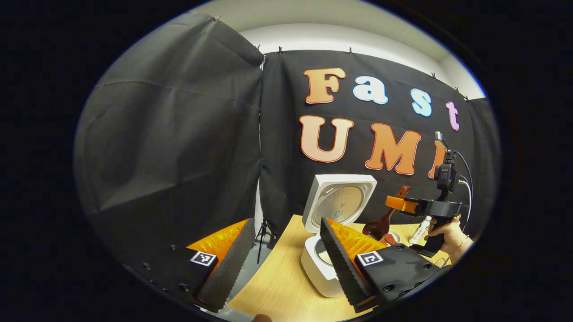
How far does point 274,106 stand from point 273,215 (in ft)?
2.914

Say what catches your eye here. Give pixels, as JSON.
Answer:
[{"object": "dark wooden spoon", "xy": [380, 222]}, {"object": "white rice cooker", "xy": [318, 278]}, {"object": "wooden table", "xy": [277, 290]}]

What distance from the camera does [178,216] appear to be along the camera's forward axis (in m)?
0.422

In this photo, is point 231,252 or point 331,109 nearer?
point 231,252

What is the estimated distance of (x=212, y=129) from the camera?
1.781 ft

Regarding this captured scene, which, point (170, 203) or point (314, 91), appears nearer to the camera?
point (170, 203)

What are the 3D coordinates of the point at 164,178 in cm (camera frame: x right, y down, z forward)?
(-42.6, 6.8, 36.3)

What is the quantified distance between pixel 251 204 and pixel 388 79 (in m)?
1.329

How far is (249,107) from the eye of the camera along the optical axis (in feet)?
2.477

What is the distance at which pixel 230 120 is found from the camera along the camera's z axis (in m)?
0.643

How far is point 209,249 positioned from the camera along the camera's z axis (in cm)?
7.9

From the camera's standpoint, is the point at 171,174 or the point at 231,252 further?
the point at 171,174

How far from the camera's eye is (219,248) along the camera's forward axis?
0.082 m

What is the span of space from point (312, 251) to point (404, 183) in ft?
2.220

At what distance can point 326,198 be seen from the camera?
336 mm

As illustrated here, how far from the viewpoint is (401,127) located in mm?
584

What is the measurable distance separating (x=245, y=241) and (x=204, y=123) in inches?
21.72

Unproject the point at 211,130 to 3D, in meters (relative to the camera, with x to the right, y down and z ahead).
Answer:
(-0.322, -0.151, 0.544)
